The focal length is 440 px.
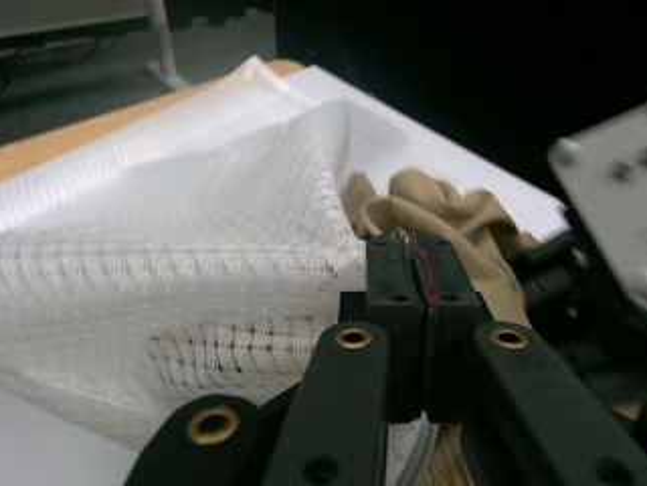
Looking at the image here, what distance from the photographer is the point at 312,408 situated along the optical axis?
58mm

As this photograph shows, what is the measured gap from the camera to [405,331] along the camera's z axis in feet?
0.249

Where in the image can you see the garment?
[443, 209]

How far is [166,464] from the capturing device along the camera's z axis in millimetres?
52

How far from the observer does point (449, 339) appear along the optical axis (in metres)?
0.076

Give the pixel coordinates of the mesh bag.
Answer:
(185, 225)

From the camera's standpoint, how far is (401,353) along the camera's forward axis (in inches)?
3.01

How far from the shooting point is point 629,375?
14.7cm
